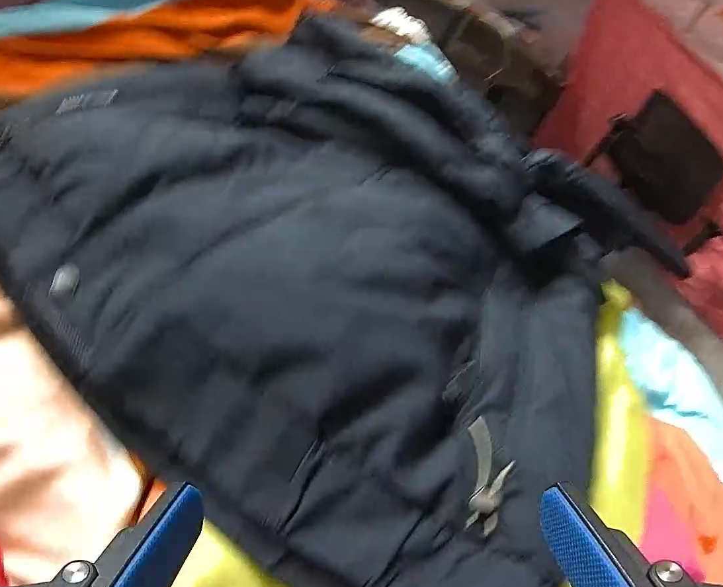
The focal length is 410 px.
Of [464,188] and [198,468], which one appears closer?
[198,468]

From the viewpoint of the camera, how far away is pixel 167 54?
1.303 feet

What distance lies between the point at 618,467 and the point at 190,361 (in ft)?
0.887

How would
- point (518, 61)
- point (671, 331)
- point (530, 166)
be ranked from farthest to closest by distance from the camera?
point (671, 331) → point (518, 61) → point (530, 166)

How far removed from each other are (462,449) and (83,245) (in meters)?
0.209

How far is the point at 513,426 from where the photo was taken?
0.185m

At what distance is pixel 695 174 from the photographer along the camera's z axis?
1166mm

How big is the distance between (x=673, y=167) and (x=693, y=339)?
796 millimetres

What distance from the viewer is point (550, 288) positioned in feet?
1.053

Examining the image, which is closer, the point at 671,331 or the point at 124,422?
the point at 124,422

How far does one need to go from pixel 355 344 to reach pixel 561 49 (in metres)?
1.955

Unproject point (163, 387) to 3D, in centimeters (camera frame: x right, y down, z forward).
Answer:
(-8.0, 3.5, 14.5)

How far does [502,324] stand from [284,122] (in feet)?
0.897

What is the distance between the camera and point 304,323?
0.575 feet

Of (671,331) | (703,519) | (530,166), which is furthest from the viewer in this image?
(671,331)

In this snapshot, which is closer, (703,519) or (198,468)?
(198,468)

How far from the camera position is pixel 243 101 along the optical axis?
39.7 centimetres

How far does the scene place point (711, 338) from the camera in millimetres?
1343

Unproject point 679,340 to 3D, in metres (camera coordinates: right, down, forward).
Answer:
(1.474, 0.142, 1.464)

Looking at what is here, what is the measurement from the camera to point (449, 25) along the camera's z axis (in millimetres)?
836

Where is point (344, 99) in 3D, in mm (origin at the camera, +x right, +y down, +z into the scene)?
(-16, -187, 357)

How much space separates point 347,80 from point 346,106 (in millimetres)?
54

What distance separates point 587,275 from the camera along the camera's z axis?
360mm
